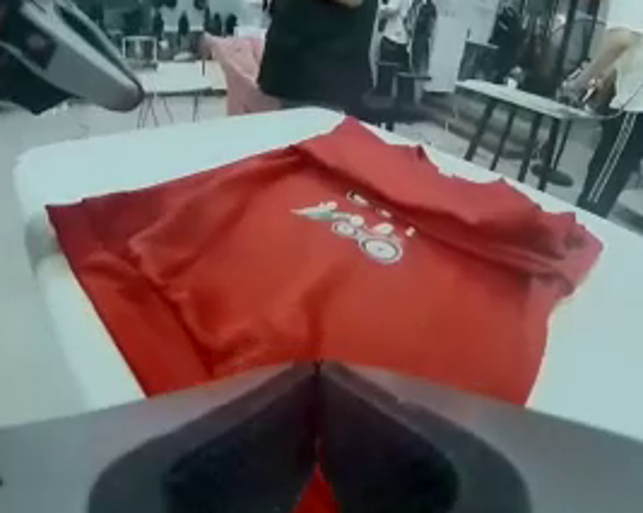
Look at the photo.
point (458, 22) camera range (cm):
398.5
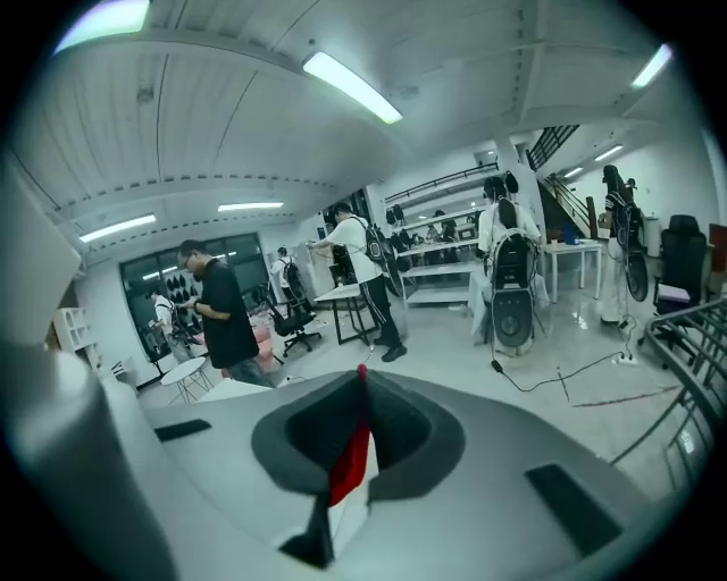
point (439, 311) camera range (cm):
259.5
